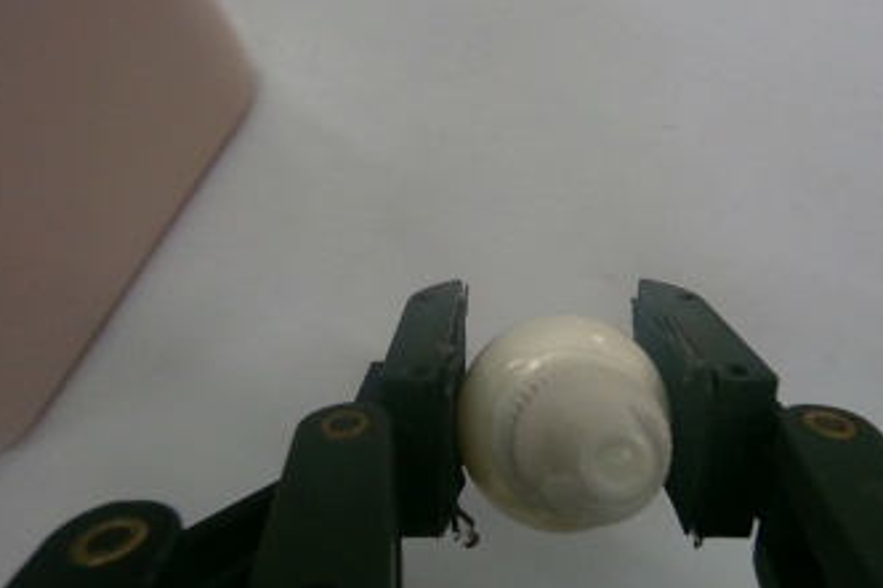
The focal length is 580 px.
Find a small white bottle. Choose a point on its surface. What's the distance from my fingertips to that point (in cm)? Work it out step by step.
Where the fingertips would meet: pixel (547, 328), depth: about 11.2 cm
Small white bottle: pixel (562, 395), depth: about 7.6 cm
Forward = object depth - fingertip depth = 7.6 - 11.2 = -3.6 cm
Right of the fingertips: about -0.1 cm
Down from the fingertips: about 0.7 cm
Total distance = sqrt(forward^2 + right^2 + down^2) = sqrt((-3.6)^2 + (-0.1)^2 + 0.7^2) = 3.7 cm
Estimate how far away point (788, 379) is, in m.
0.169
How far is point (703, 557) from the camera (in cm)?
15.8
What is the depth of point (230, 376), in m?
0.167
